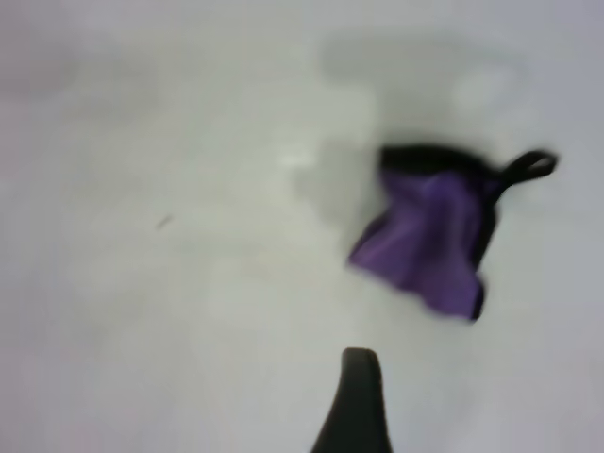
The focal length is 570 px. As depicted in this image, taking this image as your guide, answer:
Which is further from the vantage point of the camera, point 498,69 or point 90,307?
point 90,307

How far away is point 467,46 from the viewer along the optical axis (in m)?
0.39

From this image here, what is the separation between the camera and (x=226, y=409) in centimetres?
45.2

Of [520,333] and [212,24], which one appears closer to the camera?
[212,24]

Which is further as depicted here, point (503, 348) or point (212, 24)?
point (503, 348)

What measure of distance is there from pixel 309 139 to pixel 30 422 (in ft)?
1.02

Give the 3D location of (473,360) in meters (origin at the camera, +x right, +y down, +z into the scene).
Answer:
(0.134, 0.098, 0.438)

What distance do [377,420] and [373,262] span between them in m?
0.32

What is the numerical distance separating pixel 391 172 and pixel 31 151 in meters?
0.25

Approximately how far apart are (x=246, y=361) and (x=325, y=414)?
7.4 centimetres

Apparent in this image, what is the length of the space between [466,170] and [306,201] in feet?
0.38

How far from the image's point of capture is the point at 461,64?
392 millimetres

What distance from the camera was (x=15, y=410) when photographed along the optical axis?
1.494 feet

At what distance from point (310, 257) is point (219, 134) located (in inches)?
4.36

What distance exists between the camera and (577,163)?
40.5cm

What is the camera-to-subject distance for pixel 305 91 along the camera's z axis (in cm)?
39.7

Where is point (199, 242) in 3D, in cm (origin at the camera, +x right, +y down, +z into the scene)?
(-7.2, 0.8, 42.3)

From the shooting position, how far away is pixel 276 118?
1.318 ft

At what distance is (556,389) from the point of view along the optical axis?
1.448 feet

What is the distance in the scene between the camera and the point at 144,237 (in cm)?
42.3

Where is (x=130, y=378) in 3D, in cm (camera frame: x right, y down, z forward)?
(-12.9, 11.5, 44.9)
